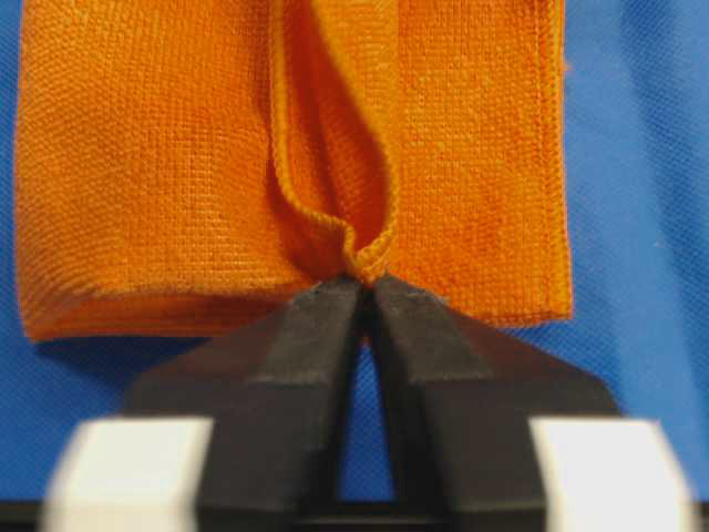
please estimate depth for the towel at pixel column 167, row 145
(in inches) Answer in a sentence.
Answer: The towel at pixel column 167, row 145 sits 6.5 inches from the camera.
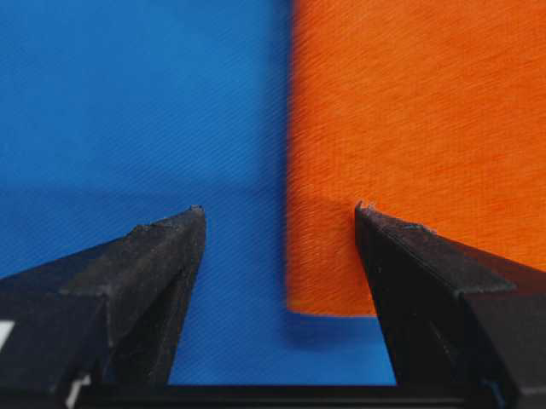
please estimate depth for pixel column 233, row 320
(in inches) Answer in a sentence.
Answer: Pixel column 233, row 320 sits 6.9 inches from the camera.
